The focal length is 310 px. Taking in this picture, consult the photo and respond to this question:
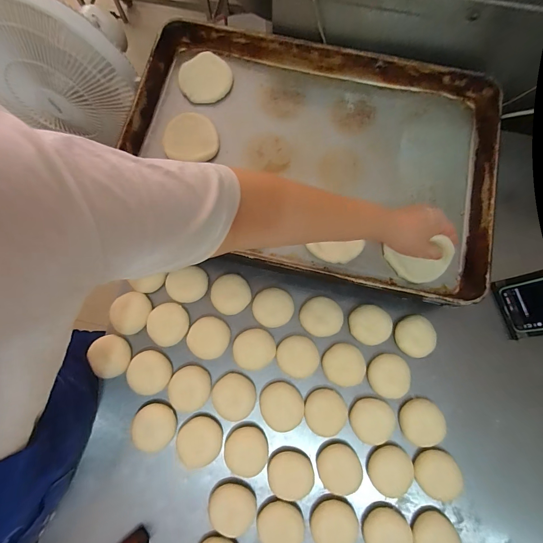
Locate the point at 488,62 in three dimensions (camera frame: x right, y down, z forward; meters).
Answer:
(0.406, -0.391, 0.577)

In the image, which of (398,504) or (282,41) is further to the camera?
(282,41)

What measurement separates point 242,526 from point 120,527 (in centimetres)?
18.4

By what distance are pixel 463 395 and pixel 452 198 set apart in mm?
337

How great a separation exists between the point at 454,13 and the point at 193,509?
0.85 meters

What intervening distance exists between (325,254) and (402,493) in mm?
370

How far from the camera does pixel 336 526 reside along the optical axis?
0.43 m

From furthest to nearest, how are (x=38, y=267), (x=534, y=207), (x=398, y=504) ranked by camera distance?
(x=534, y=207), (x=398, y=504), (x=38, y=267)

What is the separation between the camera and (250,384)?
48.7cm

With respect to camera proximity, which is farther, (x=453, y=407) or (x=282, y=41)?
(x=282, y=41)

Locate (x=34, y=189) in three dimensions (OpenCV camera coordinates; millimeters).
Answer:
(-125, -43, 163)

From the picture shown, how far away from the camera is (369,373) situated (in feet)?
1.60

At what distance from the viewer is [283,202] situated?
340mm

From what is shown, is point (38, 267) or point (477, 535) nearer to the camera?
point (38, 267)

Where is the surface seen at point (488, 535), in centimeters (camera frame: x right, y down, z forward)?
(33.2, 40.3, 47.2)

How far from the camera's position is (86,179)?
7.42 inches

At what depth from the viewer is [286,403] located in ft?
1.56

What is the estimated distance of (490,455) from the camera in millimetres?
491

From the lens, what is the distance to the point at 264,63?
0.58 meters

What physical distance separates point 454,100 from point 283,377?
58.6 cm

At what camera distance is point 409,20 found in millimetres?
498

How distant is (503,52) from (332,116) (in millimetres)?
322

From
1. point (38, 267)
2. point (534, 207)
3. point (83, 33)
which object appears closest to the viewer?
point (38, 267)
